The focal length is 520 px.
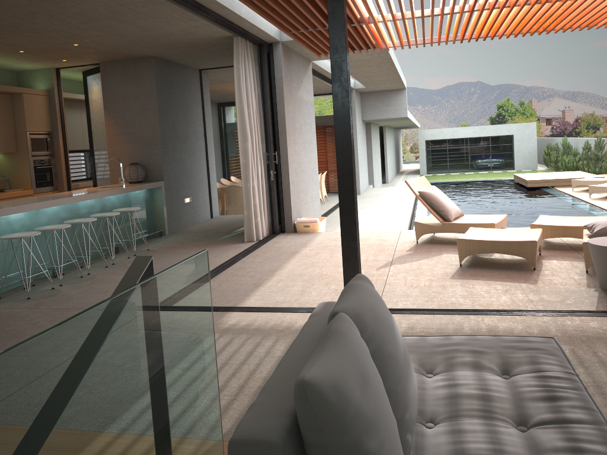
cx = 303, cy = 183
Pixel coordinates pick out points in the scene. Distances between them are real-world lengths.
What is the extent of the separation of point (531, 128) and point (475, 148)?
334cm

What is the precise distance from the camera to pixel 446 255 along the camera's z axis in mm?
6015

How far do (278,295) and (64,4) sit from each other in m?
3.68

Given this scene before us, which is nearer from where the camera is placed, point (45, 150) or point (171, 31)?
point (171, 31)

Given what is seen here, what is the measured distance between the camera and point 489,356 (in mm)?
2236

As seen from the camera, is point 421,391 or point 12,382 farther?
point 421,391

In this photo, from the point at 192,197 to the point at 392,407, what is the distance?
847 cm

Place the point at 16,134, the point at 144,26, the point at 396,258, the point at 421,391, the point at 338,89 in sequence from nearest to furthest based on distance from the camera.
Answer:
1. the point at 421,391
2. the point at 338,89
3. the point at 396,258
4. the point at 144,26
5. the point at 16,134

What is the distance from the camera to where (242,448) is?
3.64 feet

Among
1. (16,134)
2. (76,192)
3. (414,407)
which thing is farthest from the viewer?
(16,134)

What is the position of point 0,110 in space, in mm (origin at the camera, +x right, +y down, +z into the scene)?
(-4802, -1158, 8297)

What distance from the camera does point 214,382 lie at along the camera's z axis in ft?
6.67

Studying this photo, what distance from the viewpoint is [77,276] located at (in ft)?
19.9

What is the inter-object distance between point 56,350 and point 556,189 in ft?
50.0

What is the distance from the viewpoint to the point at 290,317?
4.14 meters

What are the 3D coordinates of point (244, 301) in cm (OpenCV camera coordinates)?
(-53, 107, 472)

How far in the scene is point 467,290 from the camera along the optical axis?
4640 millimetres

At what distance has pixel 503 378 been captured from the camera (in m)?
2.10

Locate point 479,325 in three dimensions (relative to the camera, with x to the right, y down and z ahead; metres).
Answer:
(1.25, 1.01, 3.71)

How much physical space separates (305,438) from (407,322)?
2.88 metres

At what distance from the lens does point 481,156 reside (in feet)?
104

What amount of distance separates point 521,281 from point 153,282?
4044 millimetres

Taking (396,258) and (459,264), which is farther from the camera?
(396,258)
